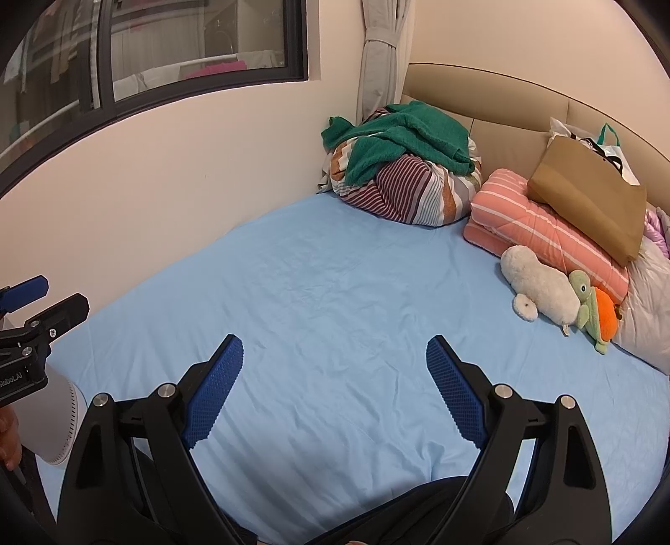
* **the white plush located at <540, 285> ↔ the green towel located at <420, 133> distance:** 615 millimetres
* **distant one of the green towel located at <420, 133>, the pink striped quilt located at <540, 235>:** The green towel
* **the white plush located at <540, 285> distance from viewpoint:** 494 millimetres
* **the spot at pixel <551, 226> z distance from camera:** 523 millimetres
* **depth of the spot at pixel <419, 215>:** 800 millimetres
* **distance camera to the spot at pixel <482, 114>:** 874 millimetres
* **line length the spot at pixel <518, 206> to the pink striped quilt located at <540, 235>:** 107 millimetres
* **sensor-to-spot at pixel <423, 185> distance:** 719 millimetres
